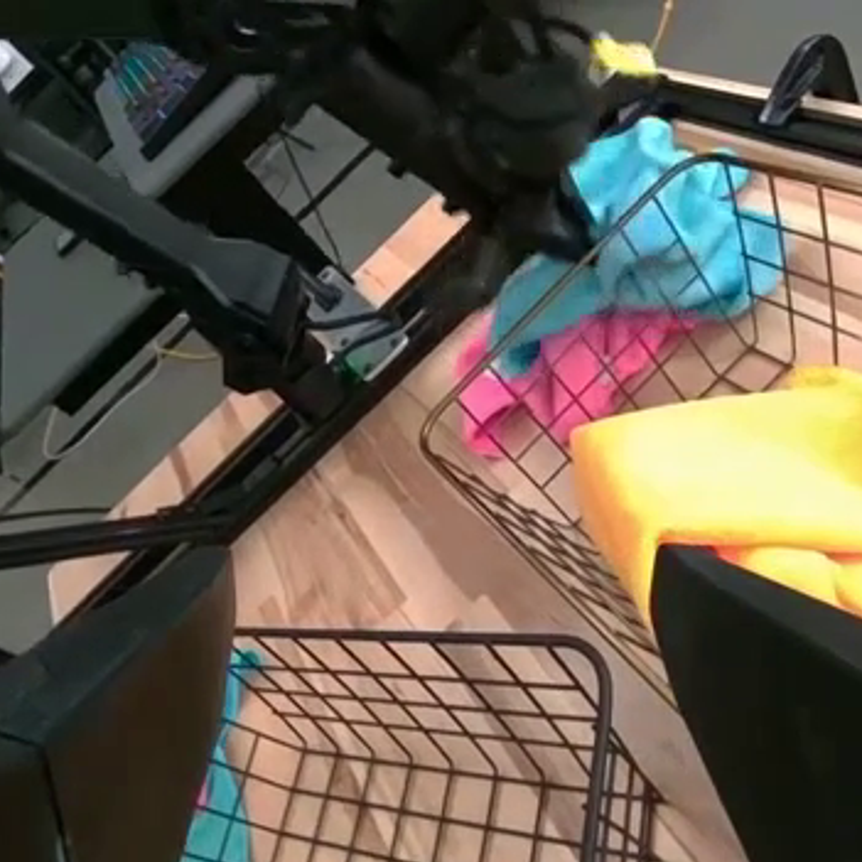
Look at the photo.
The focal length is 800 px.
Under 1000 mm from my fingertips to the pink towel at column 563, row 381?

Yes.

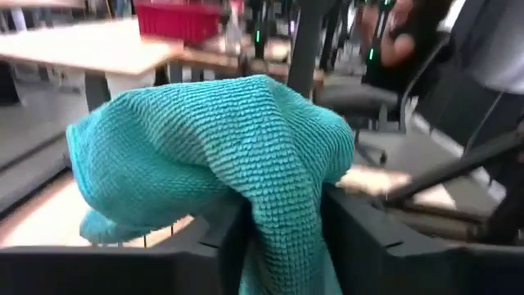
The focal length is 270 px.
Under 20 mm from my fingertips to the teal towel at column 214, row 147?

No.

